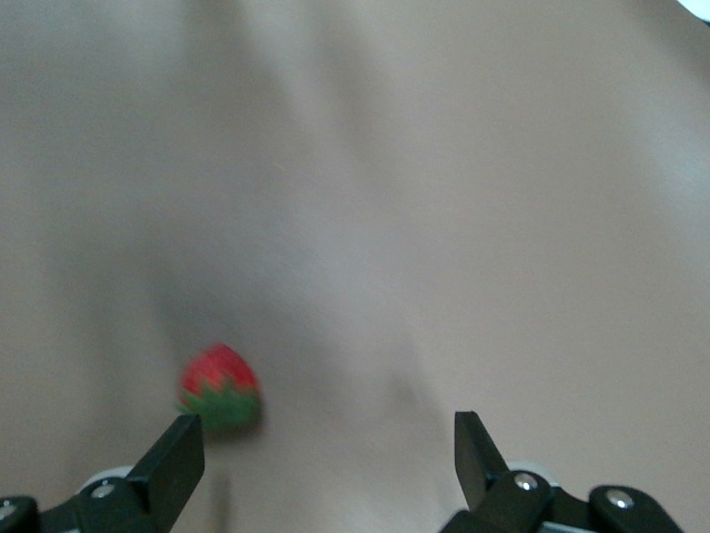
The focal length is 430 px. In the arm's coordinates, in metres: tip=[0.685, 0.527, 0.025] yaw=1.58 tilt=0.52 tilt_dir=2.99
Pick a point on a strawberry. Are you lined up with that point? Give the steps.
Strawberry: pixel (220, 391)
Where the gripper would land: (328, 427)
Offset right in the picture ≈ -0.045 m
Offset up in the picture ≈ 0.014 m
Picture right, in the arm's axes = (cos(yaw), sin(yaw)) = (cos(1.58), sin(1.58)) = (-0.009, 1.000)
Picture up, in the arm's axes = (-sin(yaw), cos(yaw)) = (-1.000, -0.009)
Move = offset right * picture right + offset up * picture up = -0.045 * (-0.009, 1.000) + 0.014 * (-1.000, -0.009) = (-0.014, -0.045) m
Goal = tip + move = (0.685, 0.527) + (-0.014, -0.045) = (0.671, 0.482) m
Distance to move = sqrt((-0.014)^2 + (-0.045)^2) = 0.047 m
Lined up (within 0.02 m)? 0.047 >= 0.02, so no
